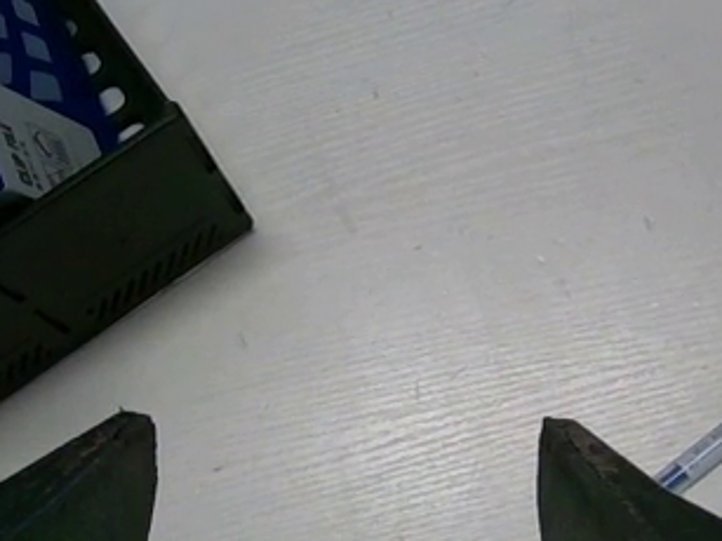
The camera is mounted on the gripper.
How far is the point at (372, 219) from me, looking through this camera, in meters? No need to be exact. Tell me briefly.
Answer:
Along the camera's viewing axis, the point at (372, 219) is 0.38 meters out.
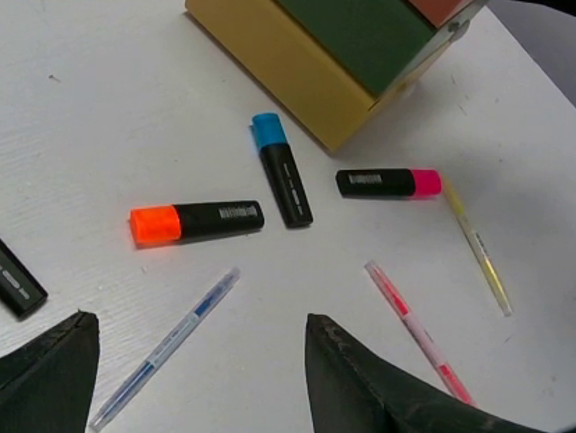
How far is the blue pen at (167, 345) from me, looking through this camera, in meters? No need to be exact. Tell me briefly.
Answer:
Along the camera's viewing axis, the blue pen at (167, 345) is 0.36 meters out.
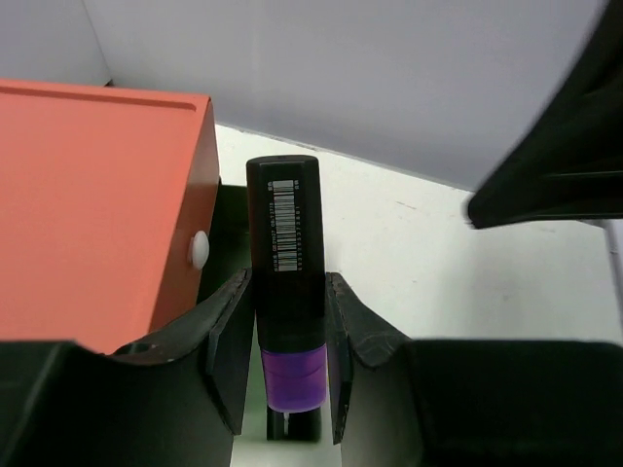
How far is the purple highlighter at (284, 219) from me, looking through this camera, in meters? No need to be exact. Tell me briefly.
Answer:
Along the camera's viewing axis, the purple highlighter at (284, 219) is 0.13 meters out.
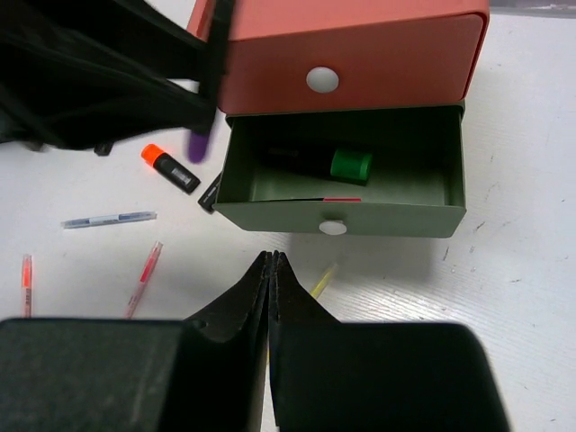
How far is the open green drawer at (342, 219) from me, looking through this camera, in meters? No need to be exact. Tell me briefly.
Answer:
Along the camera's viewing axis, the open green drawer at (342, 219) is 0.27 meters out.
